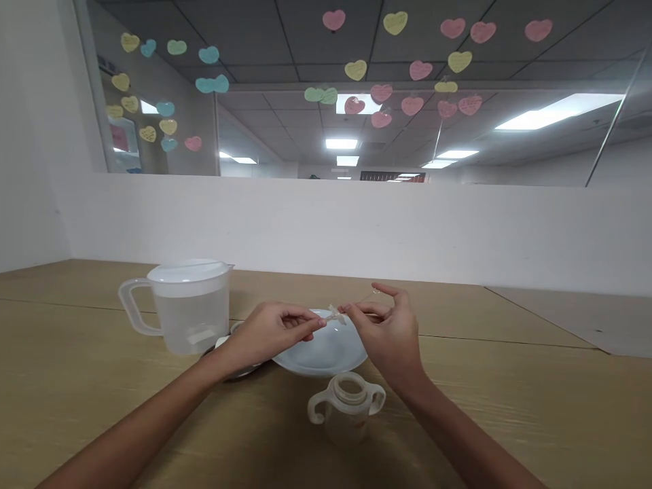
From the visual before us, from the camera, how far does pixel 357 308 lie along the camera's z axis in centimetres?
25.6

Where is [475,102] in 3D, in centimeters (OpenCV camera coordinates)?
(48.8, -62.0, 74.3)

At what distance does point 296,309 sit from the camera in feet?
0.824

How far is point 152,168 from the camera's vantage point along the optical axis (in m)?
1.775

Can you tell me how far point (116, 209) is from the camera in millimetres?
1038

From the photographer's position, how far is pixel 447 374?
1.402 ft

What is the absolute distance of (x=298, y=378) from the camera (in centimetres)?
35.9

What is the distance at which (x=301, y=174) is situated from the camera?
17.197ft

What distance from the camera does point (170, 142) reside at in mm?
865

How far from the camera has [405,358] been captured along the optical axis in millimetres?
206

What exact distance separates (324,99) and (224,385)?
42.09 inches

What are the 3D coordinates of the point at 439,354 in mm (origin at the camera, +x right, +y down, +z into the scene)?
(242, 315, 486)

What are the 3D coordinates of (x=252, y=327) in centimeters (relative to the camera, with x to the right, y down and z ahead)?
(-7.7, 11.4, 22.1)
